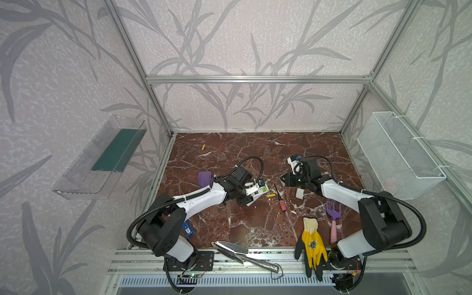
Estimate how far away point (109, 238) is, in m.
0.746
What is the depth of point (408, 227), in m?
0.457
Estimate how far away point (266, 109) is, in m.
1.160
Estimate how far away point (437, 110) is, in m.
0.659
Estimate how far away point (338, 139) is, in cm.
122.2
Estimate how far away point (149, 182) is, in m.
1.050
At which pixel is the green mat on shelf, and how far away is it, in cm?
(122, 149), 66.4 cm
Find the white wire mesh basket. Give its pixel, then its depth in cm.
(402, 166), 65.2 cm
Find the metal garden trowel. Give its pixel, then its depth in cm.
(241, 254), 78.3 cm
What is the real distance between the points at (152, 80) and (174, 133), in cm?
40.7
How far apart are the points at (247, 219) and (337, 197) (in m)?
0.441
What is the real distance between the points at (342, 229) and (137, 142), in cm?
98.7
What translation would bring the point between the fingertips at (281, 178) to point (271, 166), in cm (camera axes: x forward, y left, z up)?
14.6, 3.2, 4.8
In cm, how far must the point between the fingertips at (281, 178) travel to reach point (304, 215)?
20.9
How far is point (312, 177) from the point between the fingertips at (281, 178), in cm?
21.7
